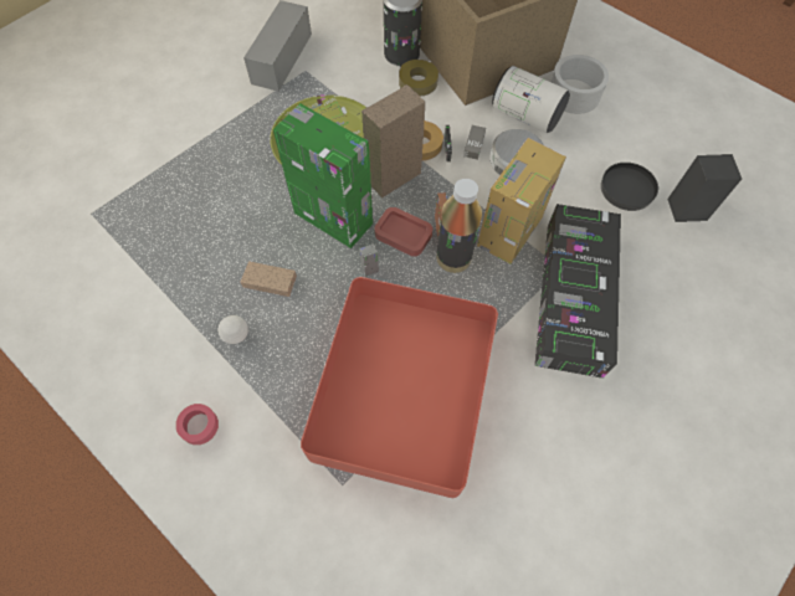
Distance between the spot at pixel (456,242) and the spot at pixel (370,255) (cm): 12.1
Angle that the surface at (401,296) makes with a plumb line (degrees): 0
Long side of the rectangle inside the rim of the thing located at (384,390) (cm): 24.7
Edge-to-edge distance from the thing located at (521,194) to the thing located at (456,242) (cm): 1.4
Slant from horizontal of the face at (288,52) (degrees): 89
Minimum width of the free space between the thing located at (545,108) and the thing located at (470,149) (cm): 4.2
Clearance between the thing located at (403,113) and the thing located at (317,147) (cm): 4.8
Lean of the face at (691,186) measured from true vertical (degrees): 0
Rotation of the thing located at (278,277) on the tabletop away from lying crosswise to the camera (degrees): 13
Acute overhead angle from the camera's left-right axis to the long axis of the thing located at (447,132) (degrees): 88
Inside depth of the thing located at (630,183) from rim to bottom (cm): 1.2
